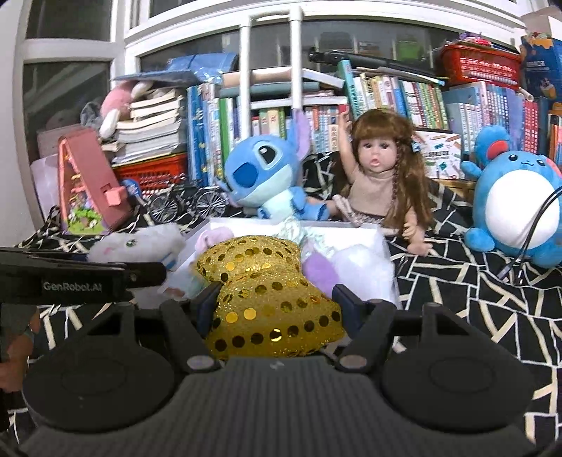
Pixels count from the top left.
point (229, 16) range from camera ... 58 centimetres.
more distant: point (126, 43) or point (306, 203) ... Point (126, 43).
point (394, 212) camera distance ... 41 centimetres.
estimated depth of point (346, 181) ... 48 centimetres.
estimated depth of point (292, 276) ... 13 centimetres.
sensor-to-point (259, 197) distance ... 45 centimetres.
